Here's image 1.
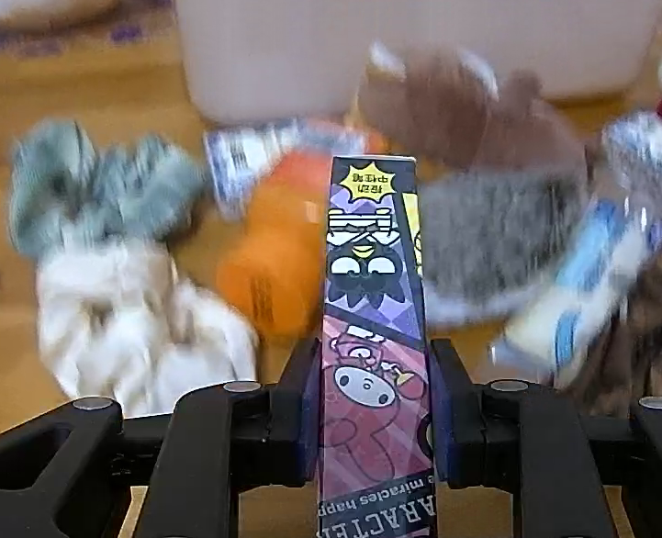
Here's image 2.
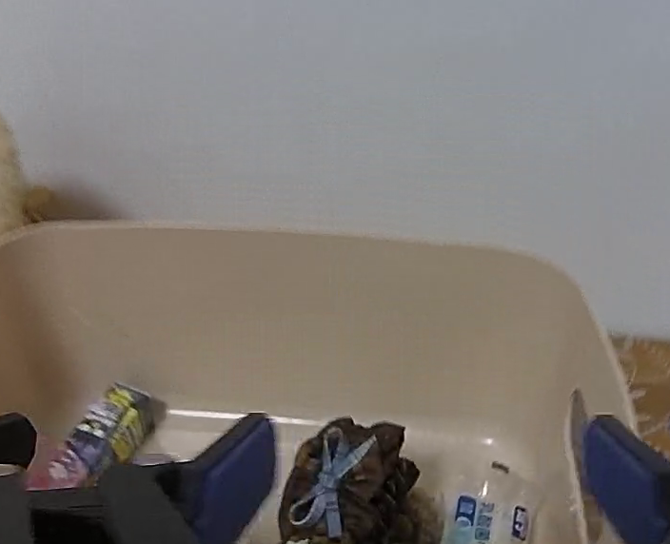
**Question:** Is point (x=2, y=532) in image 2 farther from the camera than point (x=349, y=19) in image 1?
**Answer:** No.

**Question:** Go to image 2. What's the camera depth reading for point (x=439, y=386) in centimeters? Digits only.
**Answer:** 37.1

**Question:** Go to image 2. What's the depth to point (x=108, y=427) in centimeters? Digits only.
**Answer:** 36.2

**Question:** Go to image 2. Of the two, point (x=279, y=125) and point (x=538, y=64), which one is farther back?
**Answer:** point (x=279, y=125)

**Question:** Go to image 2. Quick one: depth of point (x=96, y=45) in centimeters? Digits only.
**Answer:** 45.5

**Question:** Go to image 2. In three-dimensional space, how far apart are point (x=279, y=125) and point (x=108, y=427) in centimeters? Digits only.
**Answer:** 21.6

